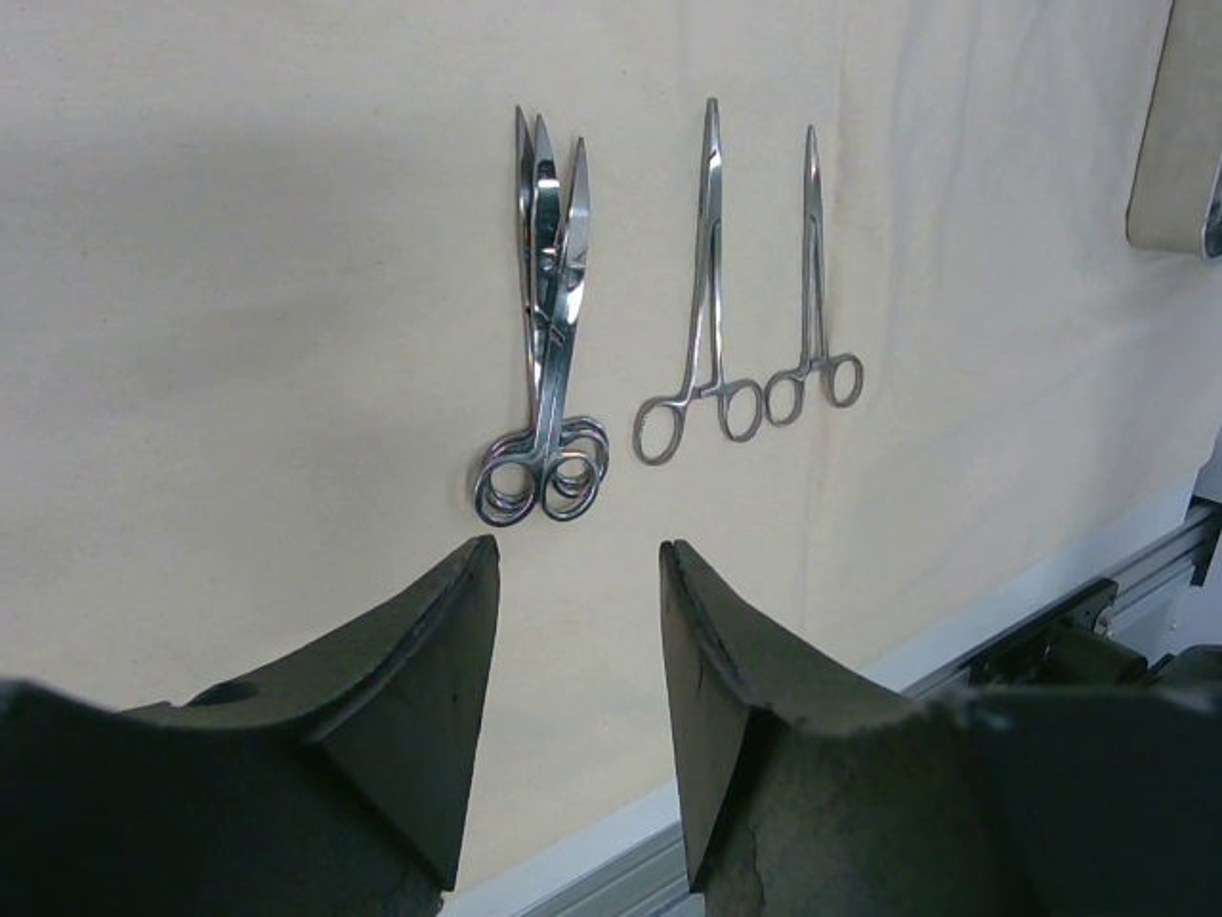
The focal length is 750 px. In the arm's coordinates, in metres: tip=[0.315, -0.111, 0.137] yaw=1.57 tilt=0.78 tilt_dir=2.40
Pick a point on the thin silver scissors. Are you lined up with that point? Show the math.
Thin silver scissors: at (554, 247)
Where the gripper would land if lowered straight down: (391, 415)
Offset right in the image ≈ 0.058 m
Offset up in the image ≈ 0.052 m
Image right, in the arm's axes = (cos(yaw), sin(yaw)) = (cos(1.57), sin(1.57)) = (0.001, 1.000)
Image up, in the arm's axes = (-sin(yaw), cos(yaw)) = (-1.000, 0.001)
Move = offset right × image right + offset up × image up = 0.058 × (0.001, 1.000) + 0.052 × (-1.000, 0.001) = (-0.052, 0.058) m
Goal = tip + move = (0.315, -0.111) + (-0.052, 0.058) = (0.263, -0.053) m
Distance to move = √((-0.052)² + 0.058²) = 0.078 m
Lined up (within 0.02 m)? 0.078 ≥ 0.02, so no
